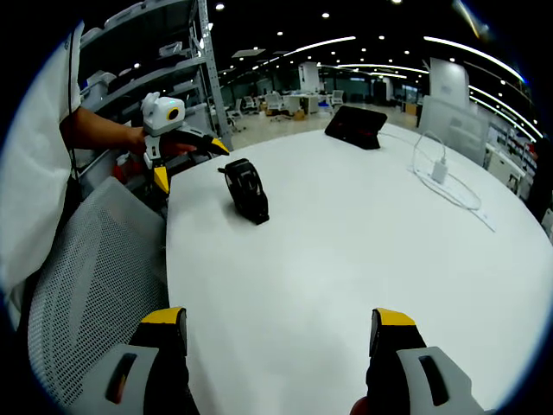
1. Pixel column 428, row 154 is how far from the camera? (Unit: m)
Somewhere near 0.443 meters.
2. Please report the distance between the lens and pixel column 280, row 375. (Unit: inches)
Roughly 4.9 inches from the viewpoint.
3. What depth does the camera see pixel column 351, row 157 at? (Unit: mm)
I'd say 431 millimeters.
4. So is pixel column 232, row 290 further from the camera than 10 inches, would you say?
no
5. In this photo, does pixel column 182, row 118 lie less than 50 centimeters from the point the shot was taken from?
yes
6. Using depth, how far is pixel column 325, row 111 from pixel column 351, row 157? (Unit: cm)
My estimate is 446.8 centimeters.
